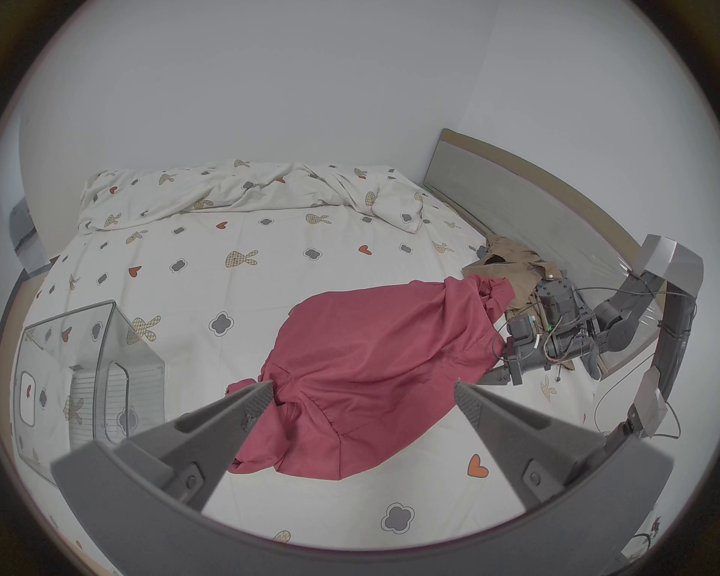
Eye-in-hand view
How far is the surface at x=244, y=291 from where the picture was taken?

0.361 m

The surface at x=397, y=137 — depth?

0.944 m

Farther one, the surface at x=200, y=271 or the surface at x=284, y=440?

The surface at x=200, y=271

